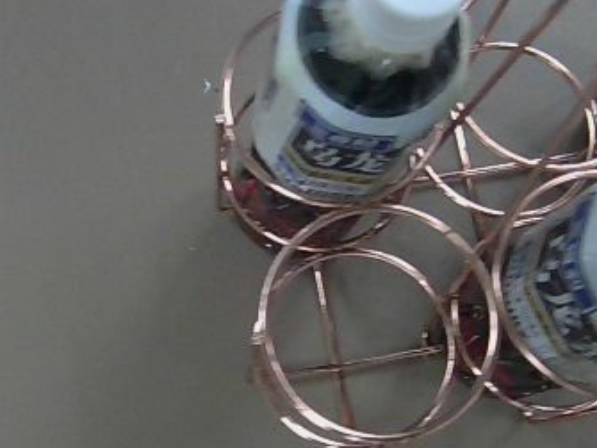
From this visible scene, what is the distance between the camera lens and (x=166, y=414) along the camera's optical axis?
0.384m

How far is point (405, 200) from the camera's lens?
17.05 inches

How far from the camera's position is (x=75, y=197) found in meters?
0.416

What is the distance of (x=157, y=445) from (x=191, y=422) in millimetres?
19

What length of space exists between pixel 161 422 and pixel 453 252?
0.169 metres

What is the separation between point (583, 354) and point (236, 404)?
18.0 cm

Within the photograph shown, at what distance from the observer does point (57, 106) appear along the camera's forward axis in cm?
43.1

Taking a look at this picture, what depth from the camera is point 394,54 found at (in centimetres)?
23.5

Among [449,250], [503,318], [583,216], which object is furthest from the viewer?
[449,250]

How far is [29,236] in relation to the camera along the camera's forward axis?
0.407m

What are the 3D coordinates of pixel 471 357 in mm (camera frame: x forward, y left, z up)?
(351, -73, -57)

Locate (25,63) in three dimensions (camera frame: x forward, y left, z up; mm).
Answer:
(437, 142, 83)

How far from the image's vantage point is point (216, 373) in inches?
15.48

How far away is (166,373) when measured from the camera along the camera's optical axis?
0.391m

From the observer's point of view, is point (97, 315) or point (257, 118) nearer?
point (257, 118)

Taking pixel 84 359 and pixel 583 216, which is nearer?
pixel 583 216

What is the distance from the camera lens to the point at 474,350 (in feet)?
1.147

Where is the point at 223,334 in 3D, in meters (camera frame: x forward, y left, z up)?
(0.400, 0.036, -0.054)

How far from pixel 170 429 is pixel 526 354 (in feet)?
0.577

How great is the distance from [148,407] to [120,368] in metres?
0.023

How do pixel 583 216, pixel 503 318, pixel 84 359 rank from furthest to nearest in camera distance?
pixel 84 359 → pixel 503 318 → pixel 583 216

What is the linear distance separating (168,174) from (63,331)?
0.312ft

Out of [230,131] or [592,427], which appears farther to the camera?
[592,427]
